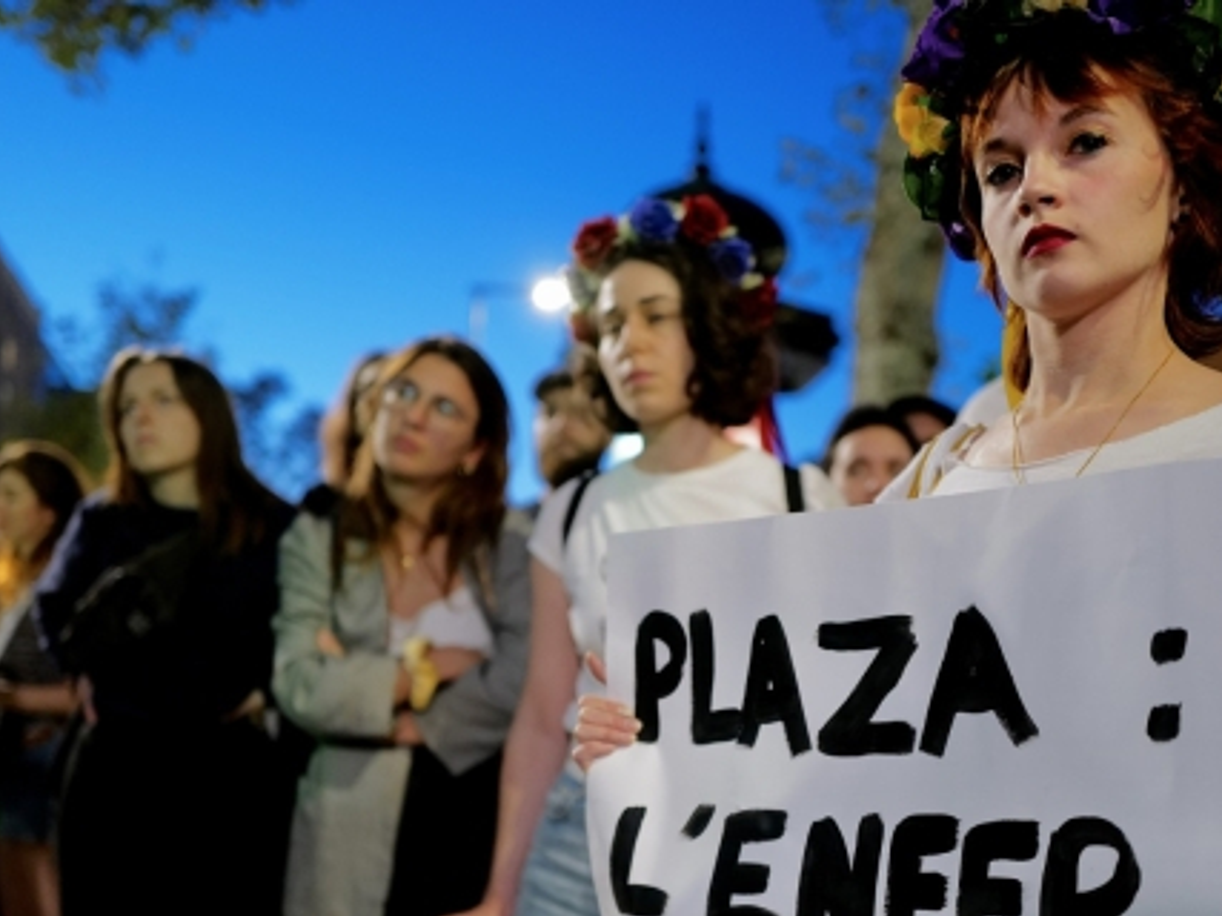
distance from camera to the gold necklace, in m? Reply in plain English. The gold necklace lies at roughly 1.97 m from the camera.
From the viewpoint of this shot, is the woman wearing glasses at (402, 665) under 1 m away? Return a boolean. False
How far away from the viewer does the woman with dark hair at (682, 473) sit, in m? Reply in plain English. The distance from the camera to the woman with dark hair at (682, 473) is 2.71 m.
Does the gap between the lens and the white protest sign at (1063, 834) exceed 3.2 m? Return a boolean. False
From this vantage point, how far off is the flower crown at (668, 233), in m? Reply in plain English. The flower crown at (668, 233) lies at roughly 2.75 m from the camera.
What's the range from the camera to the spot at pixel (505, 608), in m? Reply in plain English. The camera is separated from the spot at pixel (505, 608) by 3.06 m.
